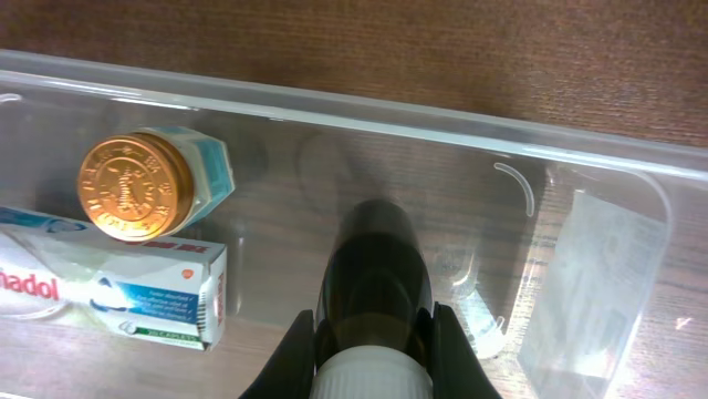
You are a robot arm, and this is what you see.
**If I flick the container at x=556, y=212 sideways toward whichever left-or-right border of the image is closest, does it go right or left?**
Right

**Is more or less of the gold cap at x=136, y=184 found on the photo's left half than on its right half?**
More

